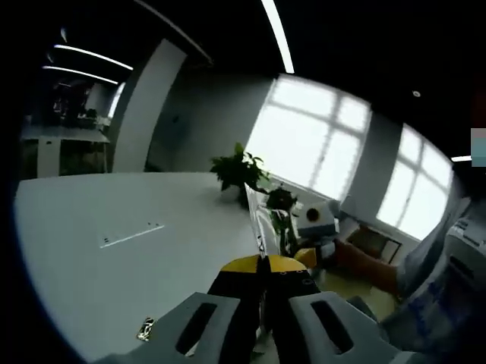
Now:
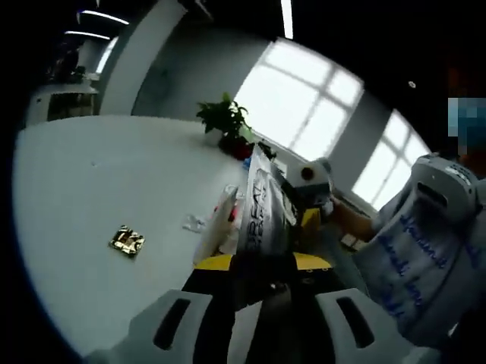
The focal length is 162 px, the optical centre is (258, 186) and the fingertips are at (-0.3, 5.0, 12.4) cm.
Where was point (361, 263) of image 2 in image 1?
[390, 329]
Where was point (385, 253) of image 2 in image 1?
[414, 321]
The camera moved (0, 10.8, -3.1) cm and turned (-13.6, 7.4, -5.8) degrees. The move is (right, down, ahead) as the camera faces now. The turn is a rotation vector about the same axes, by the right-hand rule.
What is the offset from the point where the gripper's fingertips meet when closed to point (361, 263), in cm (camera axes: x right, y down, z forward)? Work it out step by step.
In image 1: (390, 329)
Lens distortion: too large to triangulate
Estimated depth ≈ 24.2 cm
Right of the camera ≈ 20.4 cm
Down from the camera ≈ 15.1 cm
Offset = (right, down, depth) − fingertips = (20.4, 15.1, 24.2) − (-0.3, 5.0, 12.4) = (20.7, 10.1, 11.8) cm
Between the fingers? no
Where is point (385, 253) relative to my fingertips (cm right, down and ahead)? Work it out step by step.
In image 1: (414, 321)
Lens distortion: too large to triangulate
Estimated depth ≈ 20.5 cm
Right of the camera ≈ 23.1 cm
Down from the camera ≈ 12.2 cm
Offset = (right, down, depth) − fingertips = (23.1, 12.2, 20.5) − (-0.3, 5.0, 12.4) = (23.4, 7.2, 8.1) cm
Between the fingers? no
